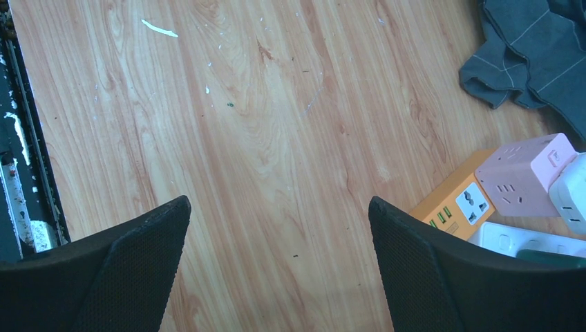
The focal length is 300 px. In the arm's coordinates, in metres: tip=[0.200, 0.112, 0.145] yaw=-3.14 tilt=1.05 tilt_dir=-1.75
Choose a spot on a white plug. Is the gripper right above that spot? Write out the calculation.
White plug: pixel (568, 187)
Spot straight below the gripper: (239, 206)
Error right in the image ~ 0.258 m
Error up in the image ~ 0.018 m
Image right, in the arm's axes = (cos(yaw), sin(yaw)) = (cos(-3.14), sin(-3.14)) = (-1.000, -0.002)
Image up, in the arm's axes = (-sin(yaw), cos(yaw)) = (0.002, -1.000)
Move = error right * image right + error up * image up = 0.258 * (-1.000, -0.002) + 0.018 * (0.002, -1.000) = (-0.258, -0.019) m
Goal = tip + move = (0.200, 0.112) + (-0.258, -0.019) = (-0.058, 0.093) m
Length of the move = sqrt((-0.258)**2 + (-0.019)**2) = 0.259 m
Lined up (within 0.02 m)? 0.259 >= 0.02, so no
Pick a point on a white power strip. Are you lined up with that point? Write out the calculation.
White power strip: pixel (503, 238)
Spot straight below the gripper: (239, 206)
Error right in the image ~ 0.277 m
Error up in the image ~ -0.031 m
Image right, in the arm's axes = (cos(yaw), sin(yaw)) = (cos(-3.14), sin(-3.14)) = (-1.000, -0.002)
Image up, in the arm's axes = (-sin(yaw), cos(yaw)) = (0.002, -1.000)
Move = error right * image right + error up * image up = 0.277 * (-1.000, -0.002) + (-0.031) * (0.002, -1.000) = (-0.277, 0.030) m
Goal = tip + move = (0.200, 0.112) + (-0.277, 0.030) = (-0.077, 0.142) m
Length of the move = sqrt((-0.277)**2 + 0.030**2) = 0.279 m
Lined up (within 0.02 m)? 0.279 >= 0.02, so no
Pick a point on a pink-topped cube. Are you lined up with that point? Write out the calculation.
Pink-topped cube: pixel (517, 173)
Spot straight below the gripper: (239, 206)
Error right in the image ~ 0.244 m
Error up in the image ~ 0.033 m
Image right, in the arm's axes = (cos(yaw), sin(yaw)) = (cos(-3.14), sin(-3.14)) = (-1.000, -0.002)
Image up, in the arm's axes = (-sin(yaw), cos(yaw)) = (0.002, -1.000)
Move = error right * image right + error up * image up = 0.244 * (-1.000, -0.002) + 0.033 * (0.002, -1.000) = (-0.244, -0.033) m
Goal = tip + move = (0.200, 0.112) + (-0.244, -0.033) = (-0.044, 0.079) m
Length of the move = sqrt((-0.244)**2 + (-0.033)**2) = 0.246 m
Lined up (within 0.02 m)? 0.246 >= 0.02, so no
